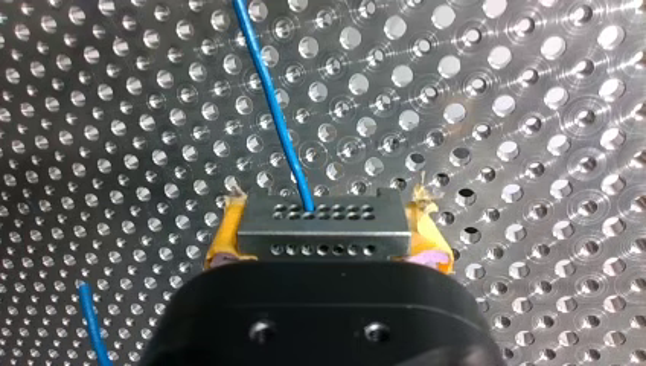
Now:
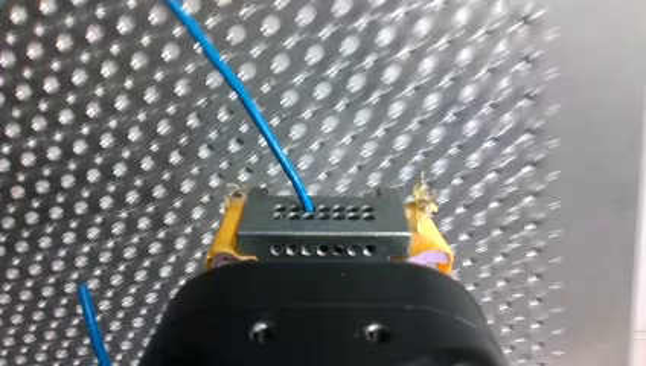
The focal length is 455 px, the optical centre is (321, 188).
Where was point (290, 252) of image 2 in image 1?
moved
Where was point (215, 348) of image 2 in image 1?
on the gripper
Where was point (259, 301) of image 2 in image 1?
on the gripper
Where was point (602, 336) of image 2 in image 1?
out of view
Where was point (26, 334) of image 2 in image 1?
out of view
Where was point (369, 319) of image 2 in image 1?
on the gripper
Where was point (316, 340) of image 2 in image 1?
on the gripper
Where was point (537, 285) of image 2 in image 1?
out of view
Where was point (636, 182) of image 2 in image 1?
out of view
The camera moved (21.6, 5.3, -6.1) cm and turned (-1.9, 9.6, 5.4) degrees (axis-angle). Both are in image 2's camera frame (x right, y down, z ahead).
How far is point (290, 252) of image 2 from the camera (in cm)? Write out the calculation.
Match in image 1: it moved, so can't triangulate
Depth by eye: about 11.8 cm
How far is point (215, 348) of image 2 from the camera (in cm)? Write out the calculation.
Match in image 1: it moves with the camera, so can't triangulate
Depth by eye: about 7.0 cm
